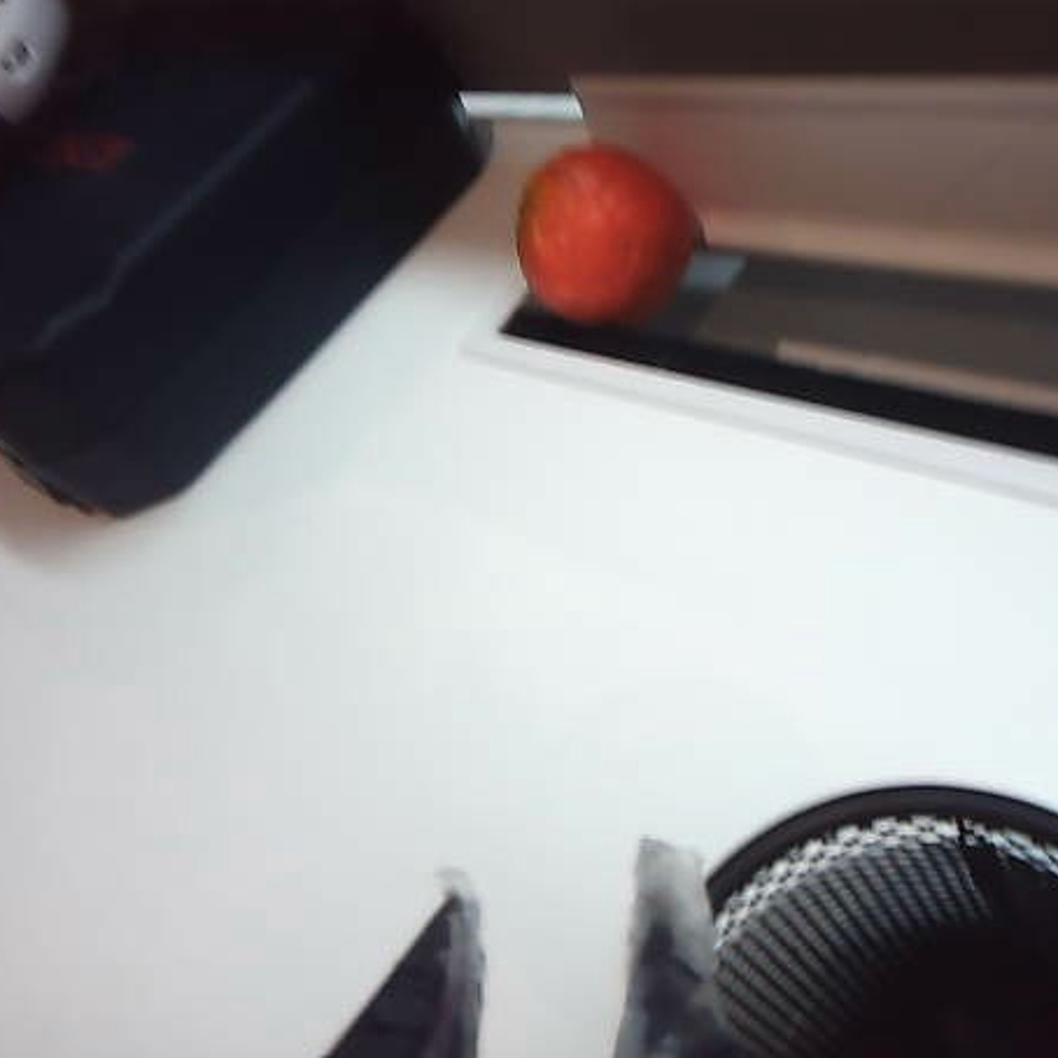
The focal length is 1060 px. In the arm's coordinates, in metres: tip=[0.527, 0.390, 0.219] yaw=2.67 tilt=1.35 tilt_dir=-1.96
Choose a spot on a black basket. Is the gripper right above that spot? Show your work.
Black basket: at (910, 919)
Spot straight below the gripper: below the picture
Error right in the picture ~ 0.016 m
Error up in the picture ~ 0.039 m
Picture right, in the arm's axes = (cos(yaw), sin(yaw)) = (cos(2.67), sin(2.67)) = (-0.891, 0.454)
Picture up, in the arm's axes = (-sin(yaw), cos(yaw)) = (-0.454, -0.891)
Move = error right * picture right + error up * picture up = 0.016 * (-0.891, 0.454) + 0.039 * (-0.454, -0.891) = (-0.032, -0.027) m
Goal = tip + move = (0.527, 0.390) + (-0.032, -0.027) = (0.495, 0.363) m
Length of the move = sqrt((-0.032)**2 + (-0.027)**2) = 0.042 m
Lined up (within 0.02 m)? 0.042 >= 0.02, so no
